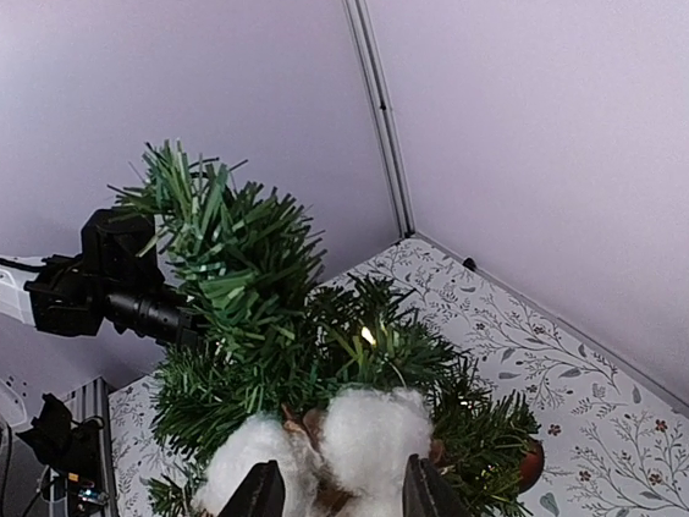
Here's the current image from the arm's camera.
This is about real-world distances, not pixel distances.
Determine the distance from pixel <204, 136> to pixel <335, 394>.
62 cm

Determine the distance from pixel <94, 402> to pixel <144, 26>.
68 cm

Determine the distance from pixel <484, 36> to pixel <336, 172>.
41 cm

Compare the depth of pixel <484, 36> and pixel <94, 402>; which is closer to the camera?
Pixel <484, 36>

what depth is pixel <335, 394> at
14 cm

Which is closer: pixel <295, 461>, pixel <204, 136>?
Pixel <295, 461>

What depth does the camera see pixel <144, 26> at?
53 cm

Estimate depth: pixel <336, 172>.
81 cm

